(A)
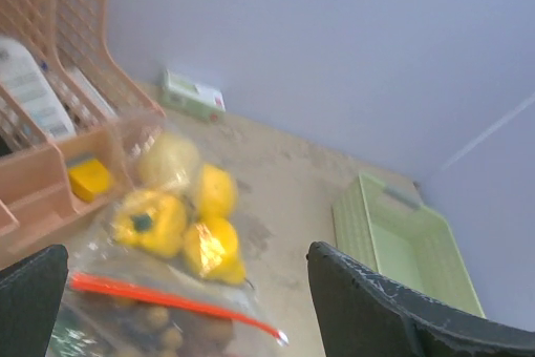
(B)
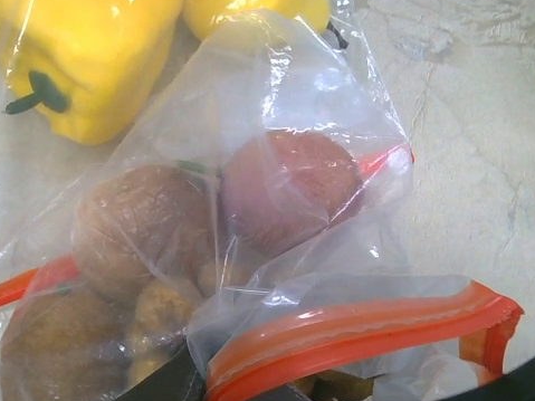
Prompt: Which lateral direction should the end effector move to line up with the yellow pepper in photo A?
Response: left

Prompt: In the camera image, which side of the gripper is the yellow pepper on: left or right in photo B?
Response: left

